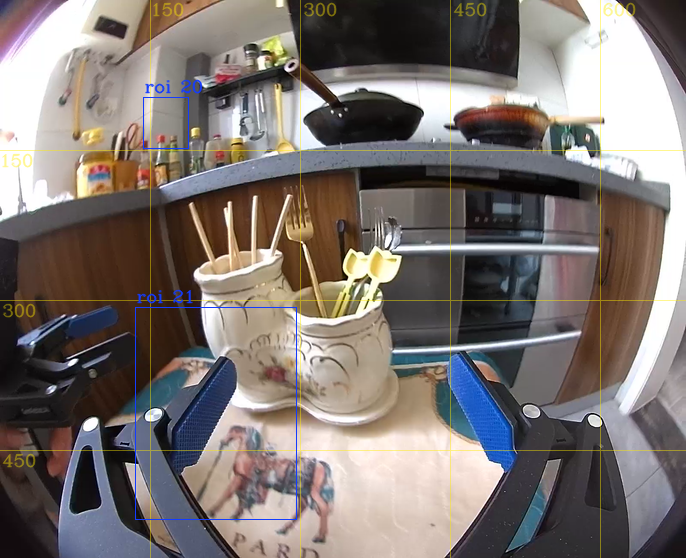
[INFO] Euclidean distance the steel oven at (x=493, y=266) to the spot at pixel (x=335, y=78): 89.7 cm.
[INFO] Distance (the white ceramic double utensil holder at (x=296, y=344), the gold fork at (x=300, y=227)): 12.1 cm.
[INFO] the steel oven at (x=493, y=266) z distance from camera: 47.2 cm.
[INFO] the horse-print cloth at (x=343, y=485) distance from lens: 15.9 cm.
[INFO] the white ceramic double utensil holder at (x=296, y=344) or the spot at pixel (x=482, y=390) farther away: The white ceramic double utensil holder at (x=296, y=344).
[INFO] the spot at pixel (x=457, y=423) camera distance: 20.2 cm.
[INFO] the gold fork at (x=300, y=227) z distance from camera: 26.0 cm.
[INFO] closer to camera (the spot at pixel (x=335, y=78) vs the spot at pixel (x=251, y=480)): The spot at pixel (x=251, y=480).
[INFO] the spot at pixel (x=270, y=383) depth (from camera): 21.8 cm.
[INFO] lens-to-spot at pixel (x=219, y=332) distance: 19.7 cm.
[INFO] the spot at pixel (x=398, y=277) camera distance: 50.4 cm.
